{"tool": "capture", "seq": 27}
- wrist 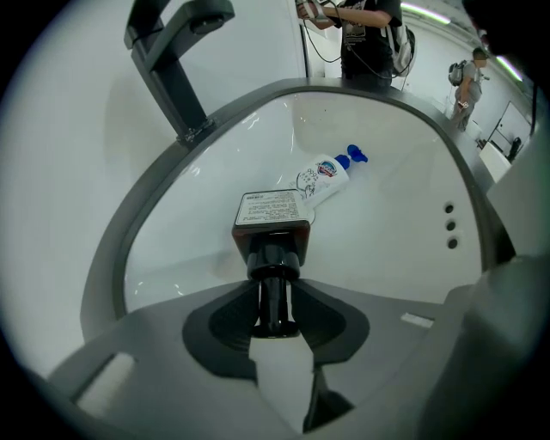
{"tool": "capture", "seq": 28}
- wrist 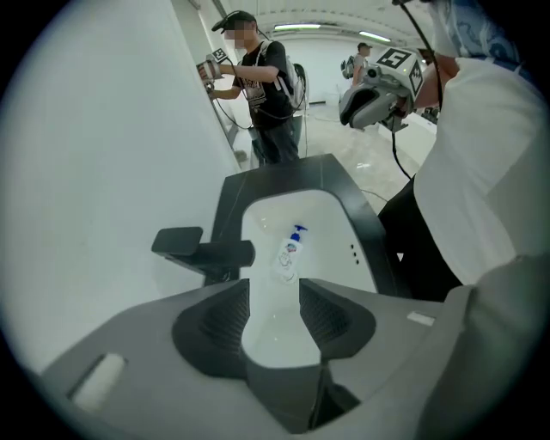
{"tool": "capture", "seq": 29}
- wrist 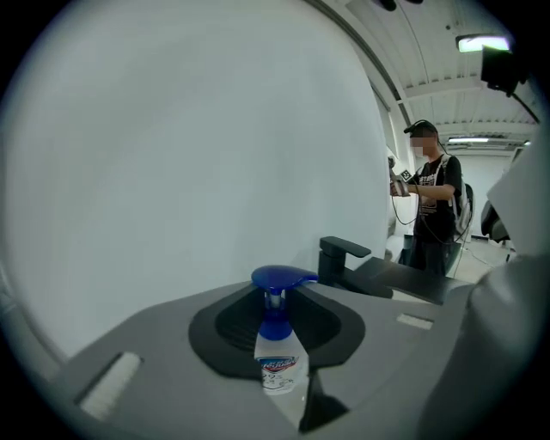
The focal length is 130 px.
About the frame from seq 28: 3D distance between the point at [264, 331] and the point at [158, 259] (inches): 11
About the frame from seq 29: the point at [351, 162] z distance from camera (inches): 14
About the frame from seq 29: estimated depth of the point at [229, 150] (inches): 7
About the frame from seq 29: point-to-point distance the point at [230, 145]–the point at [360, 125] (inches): 21
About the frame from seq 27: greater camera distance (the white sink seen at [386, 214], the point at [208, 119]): white sink seen at [386, 214]
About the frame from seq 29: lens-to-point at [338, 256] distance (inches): 9
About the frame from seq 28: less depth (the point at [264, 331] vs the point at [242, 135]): point at [264, 331]
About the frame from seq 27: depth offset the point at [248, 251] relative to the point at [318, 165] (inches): -4
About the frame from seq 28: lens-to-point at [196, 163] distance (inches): 14
